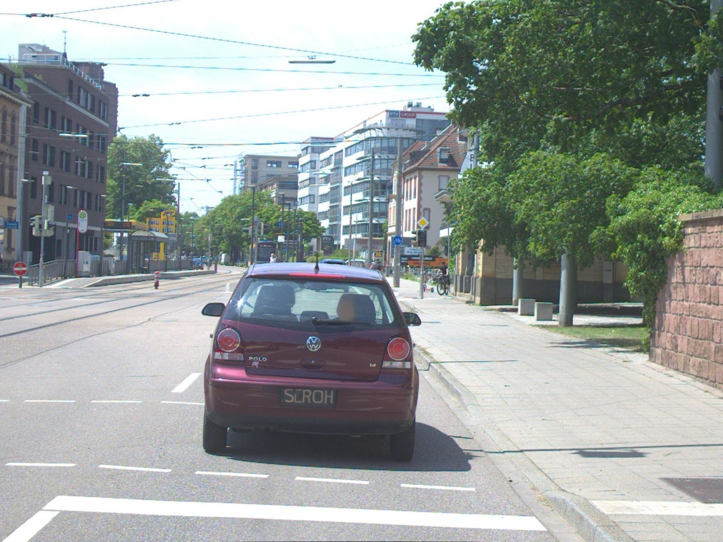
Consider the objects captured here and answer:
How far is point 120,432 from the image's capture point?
12.8 meters

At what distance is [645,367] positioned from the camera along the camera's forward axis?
2091cm

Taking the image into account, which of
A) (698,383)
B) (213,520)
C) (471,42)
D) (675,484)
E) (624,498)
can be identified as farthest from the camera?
(471,42)

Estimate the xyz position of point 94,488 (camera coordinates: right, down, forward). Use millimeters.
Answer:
(-1715, 1387, 9914)

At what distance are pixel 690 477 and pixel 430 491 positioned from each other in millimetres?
1902

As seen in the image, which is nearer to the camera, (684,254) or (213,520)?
(213,520)

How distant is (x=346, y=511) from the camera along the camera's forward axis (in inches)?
376

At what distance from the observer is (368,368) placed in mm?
10958

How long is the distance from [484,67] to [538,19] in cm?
297

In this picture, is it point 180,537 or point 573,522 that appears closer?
point 180,537

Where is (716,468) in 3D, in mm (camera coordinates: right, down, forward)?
(2645, 1458, 11566)

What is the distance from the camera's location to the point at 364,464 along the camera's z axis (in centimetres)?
1144

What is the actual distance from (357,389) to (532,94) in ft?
61.2

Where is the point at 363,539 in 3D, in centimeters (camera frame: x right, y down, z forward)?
(1, 146, 851)

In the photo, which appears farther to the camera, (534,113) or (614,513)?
(534,113)

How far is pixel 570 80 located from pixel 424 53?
2.86 metres

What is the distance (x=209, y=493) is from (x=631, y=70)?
18.5m

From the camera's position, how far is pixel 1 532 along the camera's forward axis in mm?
8274

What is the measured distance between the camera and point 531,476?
37.5ft

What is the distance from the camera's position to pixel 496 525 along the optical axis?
360 inches

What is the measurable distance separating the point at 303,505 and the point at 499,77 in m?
17.8

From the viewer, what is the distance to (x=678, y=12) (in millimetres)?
24433

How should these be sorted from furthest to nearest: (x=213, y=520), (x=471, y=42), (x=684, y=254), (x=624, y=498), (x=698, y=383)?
1. (x=471, y=42)
2. (x=684, y=254)
3. (x=698, y=383)
4. (x=624, y=498)
5. (x=213, y=520)
